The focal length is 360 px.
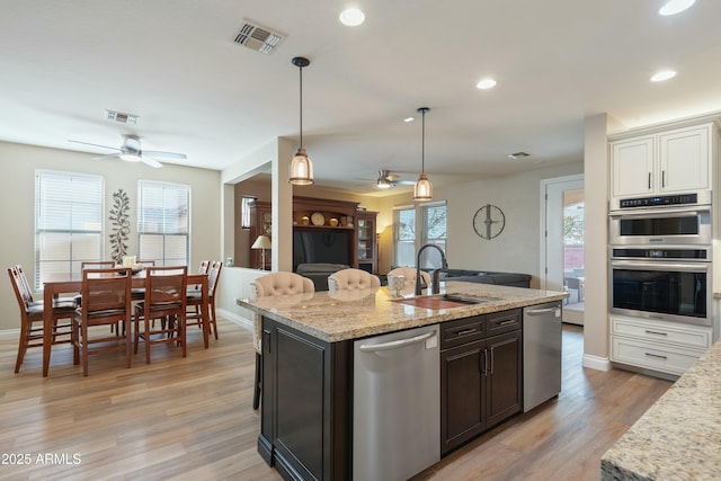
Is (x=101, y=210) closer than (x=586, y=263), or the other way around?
(x=586, y=263)

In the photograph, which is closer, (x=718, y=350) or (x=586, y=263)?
(x=718, y=350)

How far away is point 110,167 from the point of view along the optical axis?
5586 millimetres

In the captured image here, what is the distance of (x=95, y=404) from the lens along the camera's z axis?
9.34 feet

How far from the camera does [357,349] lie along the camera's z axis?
1.64 meters

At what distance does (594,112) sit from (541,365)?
2.65m

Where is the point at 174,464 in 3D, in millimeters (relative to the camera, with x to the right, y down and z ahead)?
(-1091, 1312, 2094)

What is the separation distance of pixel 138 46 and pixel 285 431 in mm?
2712

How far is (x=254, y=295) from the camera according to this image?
2.73 metres

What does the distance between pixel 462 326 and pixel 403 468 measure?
814 millimetres

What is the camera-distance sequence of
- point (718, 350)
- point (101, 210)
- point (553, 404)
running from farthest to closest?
point (101, 210) → point (553, 404) → point (718, 350)

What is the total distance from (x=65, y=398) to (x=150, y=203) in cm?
371

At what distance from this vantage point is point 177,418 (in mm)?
2637

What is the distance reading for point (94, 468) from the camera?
206 cm

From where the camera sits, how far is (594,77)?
291cm

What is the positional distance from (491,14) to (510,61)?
2.09 ft

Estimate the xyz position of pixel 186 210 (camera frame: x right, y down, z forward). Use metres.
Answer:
(-3.08, -0.54, 6.32)

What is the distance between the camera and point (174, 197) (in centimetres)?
620

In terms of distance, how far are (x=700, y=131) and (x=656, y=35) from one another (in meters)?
1.46

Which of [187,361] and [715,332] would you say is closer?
[715,332]

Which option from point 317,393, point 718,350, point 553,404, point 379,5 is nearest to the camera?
point 718,350

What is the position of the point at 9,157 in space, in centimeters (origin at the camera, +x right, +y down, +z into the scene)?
(-475, -113, 484)

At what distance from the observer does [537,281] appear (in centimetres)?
623
